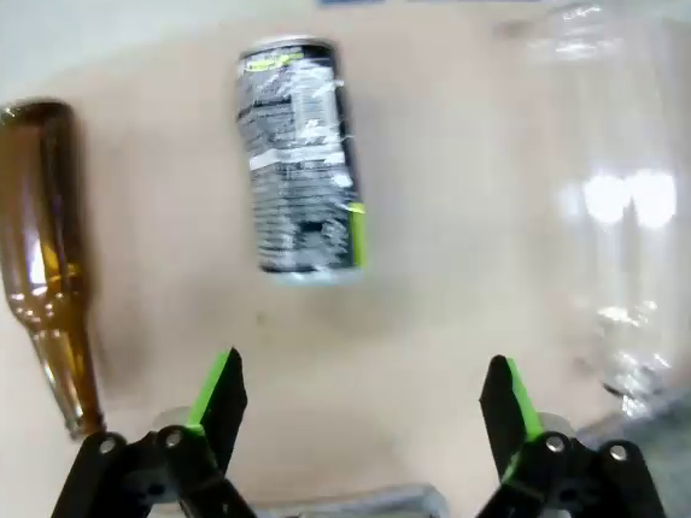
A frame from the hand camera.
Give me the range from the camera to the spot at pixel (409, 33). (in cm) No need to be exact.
Maybe 23 cm.
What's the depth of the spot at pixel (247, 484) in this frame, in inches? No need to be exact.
Around 10 in.
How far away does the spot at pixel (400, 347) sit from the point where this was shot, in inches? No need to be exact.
Looks like 10 in.
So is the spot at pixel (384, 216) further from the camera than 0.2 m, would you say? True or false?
True
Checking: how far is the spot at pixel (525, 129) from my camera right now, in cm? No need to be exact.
Roughly 24 cm.
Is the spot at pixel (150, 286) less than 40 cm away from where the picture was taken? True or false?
True
